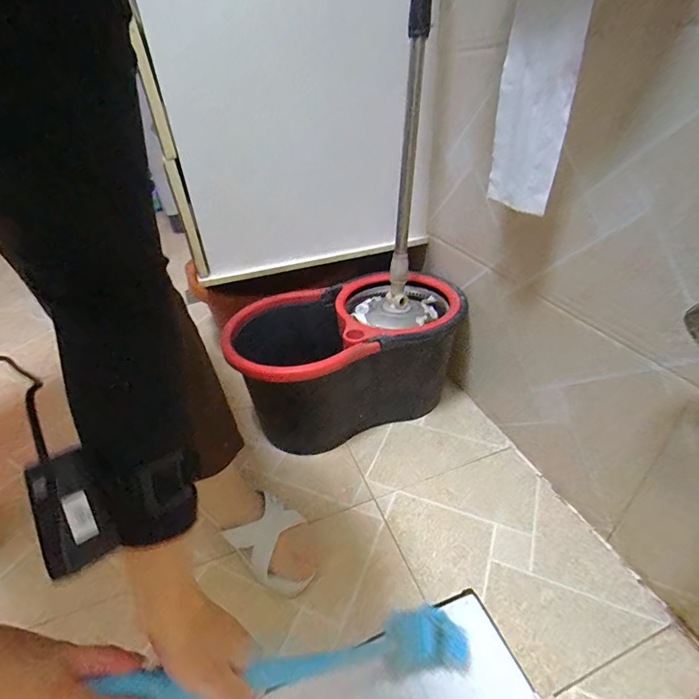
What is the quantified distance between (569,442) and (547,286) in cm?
23.9

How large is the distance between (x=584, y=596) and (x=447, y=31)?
2.727 feet

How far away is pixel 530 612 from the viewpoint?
50.3cm

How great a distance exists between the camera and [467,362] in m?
0.80

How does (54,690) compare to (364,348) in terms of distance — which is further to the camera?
(364,348)

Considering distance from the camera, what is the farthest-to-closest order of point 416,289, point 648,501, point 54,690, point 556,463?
point 416,289
point 556,463
point 648,501
point 54,690

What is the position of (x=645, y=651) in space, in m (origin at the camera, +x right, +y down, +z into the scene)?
(0.345, 0.352, 0.464)

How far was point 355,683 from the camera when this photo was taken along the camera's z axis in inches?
17.89

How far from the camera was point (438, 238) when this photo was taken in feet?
2.54

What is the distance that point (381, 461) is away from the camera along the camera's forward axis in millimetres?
709

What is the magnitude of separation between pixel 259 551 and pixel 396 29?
2.464 ft

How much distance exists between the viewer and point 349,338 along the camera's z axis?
25.10 inches

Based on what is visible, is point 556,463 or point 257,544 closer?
point 257,544

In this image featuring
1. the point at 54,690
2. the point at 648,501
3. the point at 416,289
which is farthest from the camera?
the point at 416,289

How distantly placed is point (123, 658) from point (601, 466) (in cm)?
59.1

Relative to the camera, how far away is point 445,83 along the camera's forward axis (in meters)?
0.64

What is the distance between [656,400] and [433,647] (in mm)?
377

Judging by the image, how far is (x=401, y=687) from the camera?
446 millimetres

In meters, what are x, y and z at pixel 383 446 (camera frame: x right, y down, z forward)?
(0.062, 0.180, 0.735)

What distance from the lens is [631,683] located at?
442 millimetres

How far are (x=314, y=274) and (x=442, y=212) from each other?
0.27 metres

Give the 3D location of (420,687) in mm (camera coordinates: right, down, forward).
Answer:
(80, 382, 449)

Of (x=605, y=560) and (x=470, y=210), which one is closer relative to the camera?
(x=605, y=560)
